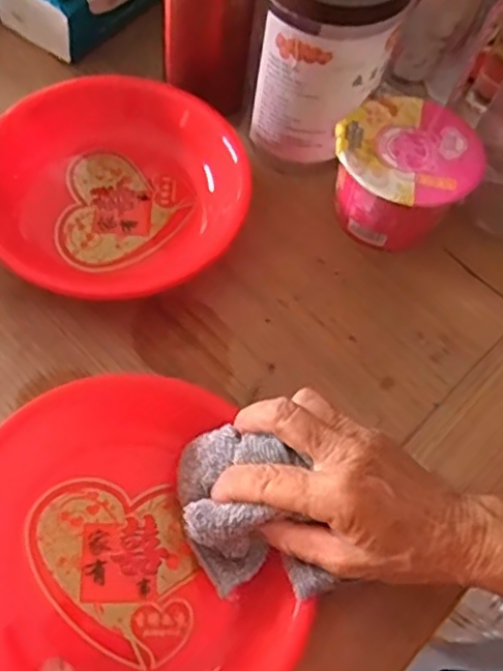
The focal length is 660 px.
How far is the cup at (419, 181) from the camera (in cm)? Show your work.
Opposite edges: (404, 95), (404, 248)
Real size ≈ 11.1 cm
Size in the image = 248 − 95 = 153 px
Depth = focal length × real size ÷ size in the image = 660 × 11.1 ÷ 153 = 47.9 cm
